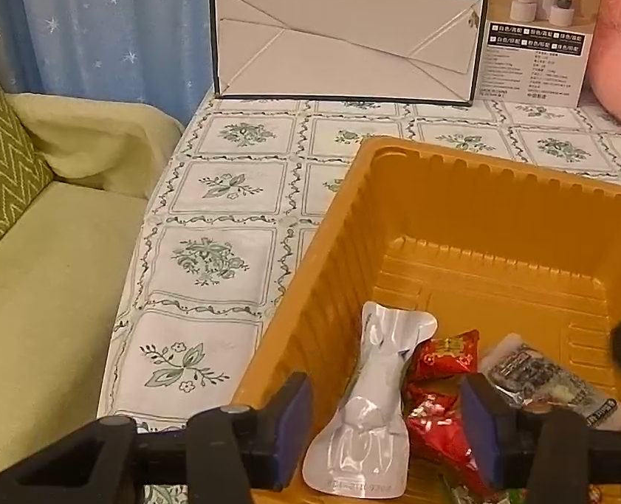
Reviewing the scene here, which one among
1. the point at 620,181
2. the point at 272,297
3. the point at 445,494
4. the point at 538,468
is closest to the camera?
the point at 538,468

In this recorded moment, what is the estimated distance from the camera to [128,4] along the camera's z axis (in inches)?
38.70

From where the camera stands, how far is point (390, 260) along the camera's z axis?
374mm

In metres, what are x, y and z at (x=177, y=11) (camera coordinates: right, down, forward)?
(-0.263, -0.449, 0.954)

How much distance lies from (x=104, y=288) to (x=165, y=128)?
1.037 feet

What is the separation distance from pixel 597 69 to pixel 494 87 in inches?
5.16

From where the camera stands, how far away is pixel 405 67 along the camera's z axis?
0.536m

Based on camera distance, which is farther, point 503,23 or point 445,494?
point 503,23

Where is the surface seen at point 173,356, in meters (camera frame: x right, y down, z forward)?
(-0.081, 0.060, 0.310)

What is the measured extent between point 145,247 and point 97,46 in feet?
2.847

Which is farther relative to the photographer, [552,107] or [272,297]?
[552,107]

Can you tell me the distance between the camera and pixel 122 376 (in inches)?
11.72

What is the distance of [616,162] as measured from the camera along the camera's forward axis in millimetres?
473

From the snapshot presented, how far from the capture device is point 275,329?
0.801 ft

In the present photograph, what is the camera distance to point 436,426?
233 millimetres

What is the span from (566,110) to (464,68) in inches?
5.38

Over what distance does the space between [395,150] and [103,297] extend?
2.029ft

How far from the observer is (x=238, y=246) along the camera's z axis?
38.3 centimetres

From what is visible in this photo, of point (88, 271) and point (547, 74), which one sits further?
point (88, 271)

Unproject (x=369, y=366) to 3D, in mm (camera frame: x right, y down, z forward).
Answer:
(29, 58, 277)

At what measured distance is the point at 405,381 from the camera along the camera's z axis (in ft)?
0.888

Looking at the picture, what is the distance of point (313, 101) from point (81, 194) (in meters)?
0.668

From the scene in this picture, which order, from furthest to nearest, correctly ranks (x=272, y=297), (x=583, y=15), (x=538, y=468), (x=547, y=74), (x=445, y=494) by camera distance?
(x=547, y=74) > (x=583, y=15) > (x=272, y=297) > (x=445, y=494) > (x=538, y=468)
